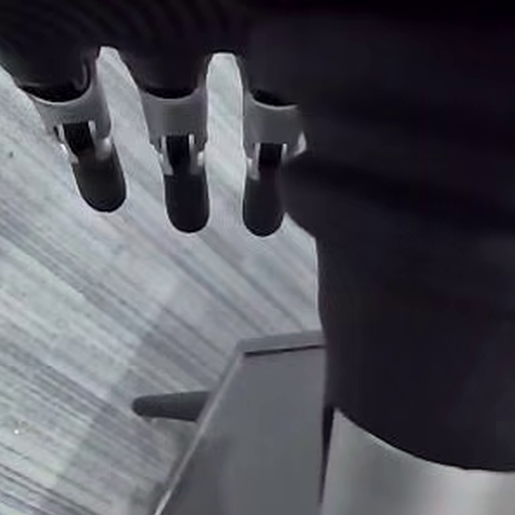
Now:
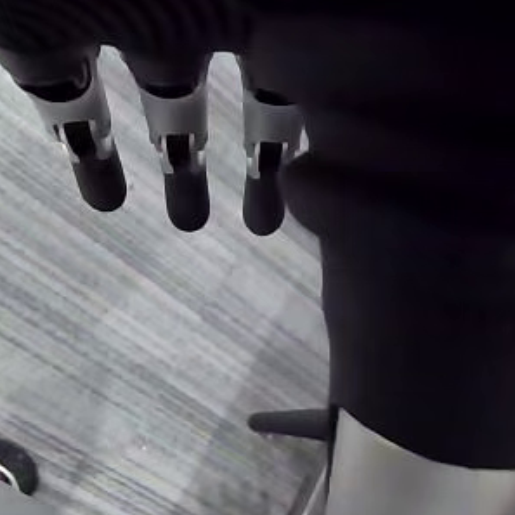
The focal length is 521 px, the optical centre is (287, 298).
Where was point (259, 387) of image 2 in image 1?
[144, 370]
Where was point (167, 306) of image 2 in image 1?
[47, 282]
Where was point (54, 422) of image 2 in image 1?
out of view
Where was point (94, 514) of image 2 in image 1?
out of view
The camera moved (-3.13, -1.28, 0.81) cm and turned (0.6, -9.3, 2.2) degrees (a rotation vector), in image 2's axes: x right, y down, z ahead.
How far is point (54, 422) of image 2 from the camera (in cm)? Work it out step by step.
In image 1: out of view, so can't triangulate
Depth ~ 59.4 cm
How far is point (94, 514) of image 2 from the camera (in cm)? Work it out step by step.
In image 1: out of view, so can't triangulate
Depth ~ 60.5 cm
